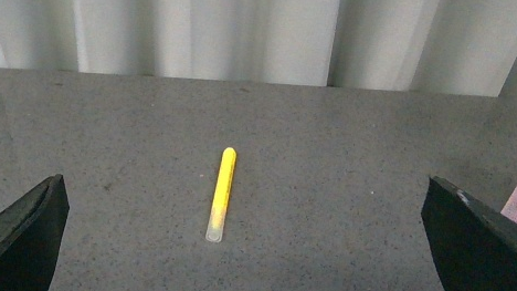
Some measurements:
Q1. Quick one: depth of the yellow marker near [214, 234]?
Options: 42.4cm | 83.8cm | 165.6cm | 21.5cm
A1. 42.4cm

Q2. Where does the yellow marker lie vertically with respect to the gripper's line of approach, according to the wrist camera?
Options: up by 25.3cm | down by 25.3cm
A2. down by 25.3cm

